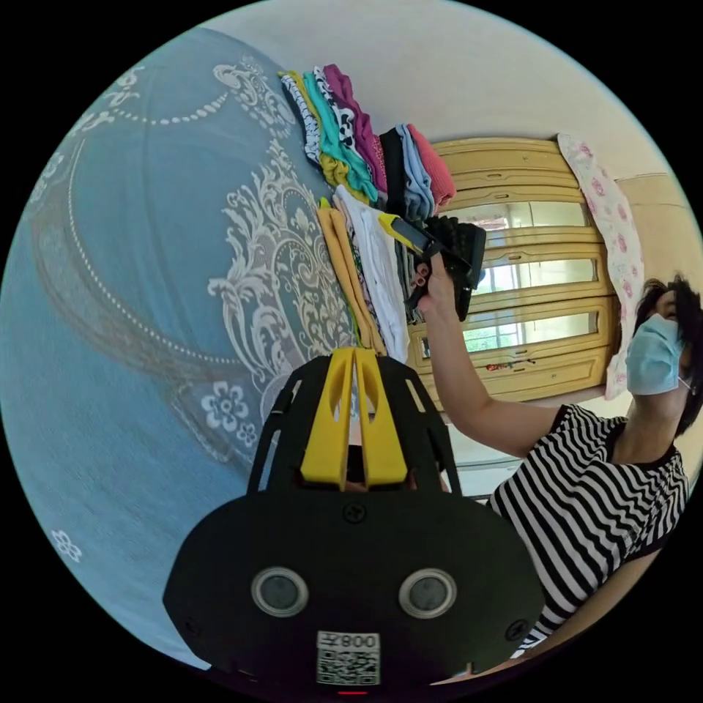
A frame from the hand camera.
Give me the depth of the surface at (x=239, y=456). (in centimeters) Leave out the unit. 12.6
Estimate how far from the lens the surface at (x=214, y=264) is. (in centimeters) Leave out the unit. 12.8
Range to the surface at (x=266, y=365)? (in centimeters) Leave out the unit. 17.0
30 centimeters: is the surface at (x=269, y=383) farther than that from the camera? No.
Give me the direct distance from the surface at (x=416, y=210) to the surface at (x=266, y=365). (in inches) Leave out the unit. 32.8
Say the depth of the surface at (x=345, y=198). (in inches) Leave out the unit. 12.1
